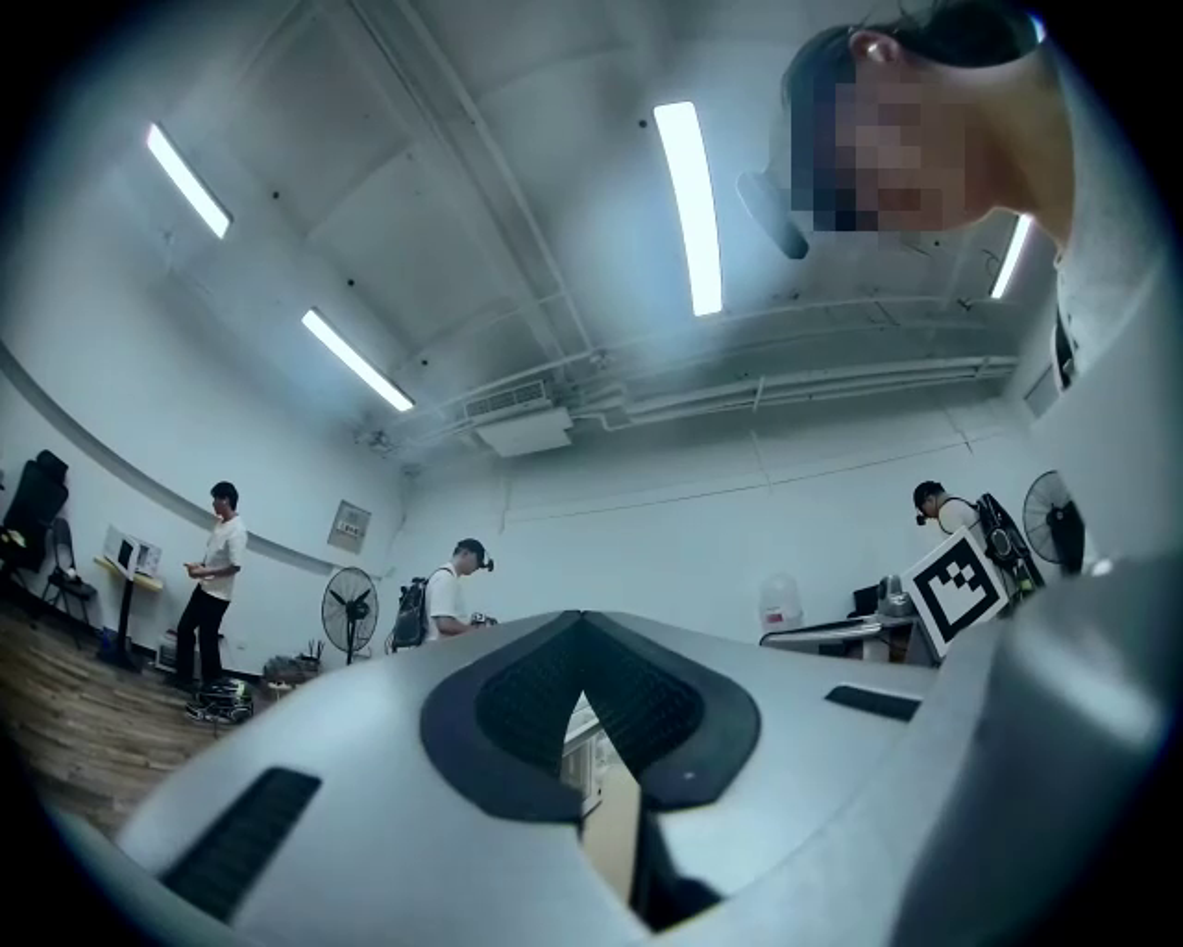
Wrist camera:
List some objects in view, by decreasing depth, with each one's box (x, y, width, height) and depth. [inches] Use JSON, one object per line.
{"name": "white air conditioner", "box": [473, 409, 100, 48], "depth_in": 106.7}
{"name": "white air conditioner", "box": [464, 381, 89, 43], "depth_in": 94.8}
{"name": "black pedestal fan", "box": [322, 568, 57, 96], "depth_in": 78.1}
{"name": "black backpack", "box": [386, 577, 45, 76], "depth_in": 52.7}

